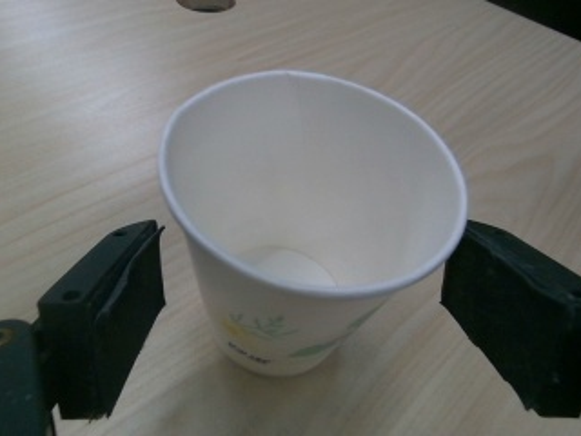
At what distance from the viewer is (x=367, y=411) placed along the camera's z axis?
13.6 centimetres

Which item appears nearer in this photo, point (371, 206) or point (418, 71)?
point (371, 206)

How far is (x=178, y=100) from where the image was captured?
0.23 meters

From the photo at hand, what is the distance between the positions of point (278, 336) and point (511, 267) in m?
0.05

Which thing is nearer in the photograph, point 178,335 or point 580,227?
point 178,335

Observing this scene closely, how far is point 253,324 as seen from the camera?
81 millimetres

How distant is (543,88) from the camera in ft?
0.99

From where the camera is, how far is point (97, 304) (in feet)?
0.21

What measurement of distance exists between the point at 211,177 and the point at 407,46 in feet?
0.90

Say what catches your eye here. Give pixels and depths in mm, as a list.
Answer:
- cup (307, 218): 138 mm

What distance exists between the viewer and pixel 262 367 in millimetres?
128

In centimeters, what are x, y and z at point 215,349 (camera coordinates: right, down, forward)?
(-2.7, 4.8, 14.1)

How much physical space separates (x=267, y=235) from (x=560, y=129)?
9.11 inches

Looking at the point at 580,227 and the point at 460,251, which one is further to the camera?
the point at 580,227

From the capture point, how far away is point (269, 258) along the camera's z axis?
153 millimetres

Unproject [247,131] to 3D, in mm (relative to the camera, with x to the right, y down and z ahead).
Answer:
(-11, -22, 100)

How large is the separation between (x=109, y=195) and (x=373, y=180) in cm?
12.8

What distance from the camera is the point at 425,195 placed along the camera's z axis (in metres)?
0.09
